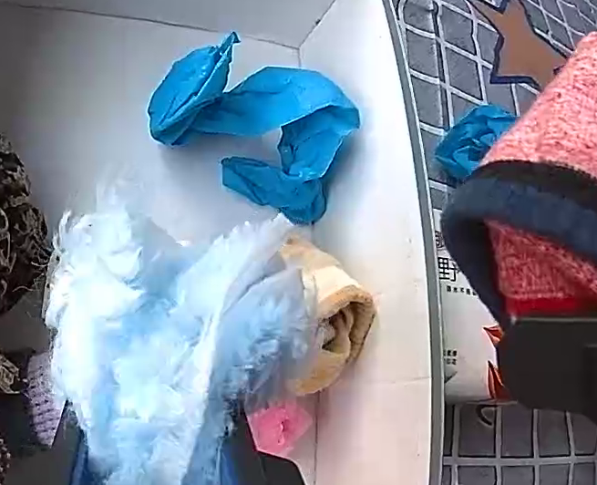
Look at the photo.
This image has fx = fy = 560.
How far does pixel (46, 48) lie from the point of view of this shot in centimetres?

26.9

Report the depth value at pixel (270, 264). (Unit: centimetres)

12.1

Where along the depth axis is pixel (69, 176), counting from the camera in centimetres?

25.5

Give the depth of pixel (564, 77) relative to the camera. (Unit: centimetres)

10.8

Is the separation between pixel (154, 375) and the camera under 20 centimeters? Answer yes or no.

yes

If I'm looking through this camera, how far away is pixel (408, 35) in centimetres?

39.7

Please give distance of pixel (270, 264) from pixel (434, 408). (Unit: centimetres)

11.4

